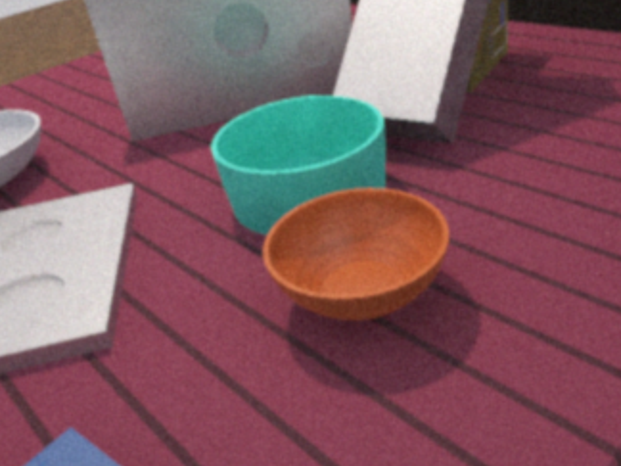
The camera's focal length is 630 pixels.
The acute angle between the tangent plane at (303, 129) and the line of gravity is 5 degrees.
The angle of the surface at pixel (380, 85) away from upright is 45 degrees.
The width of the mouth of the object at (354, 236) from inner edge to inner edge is 9 cm.
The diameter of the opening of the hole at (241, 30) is 5 cm.
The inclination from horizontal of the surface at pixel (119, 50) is 90 degrees.
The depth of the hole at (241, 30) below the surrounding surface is 2 cm.
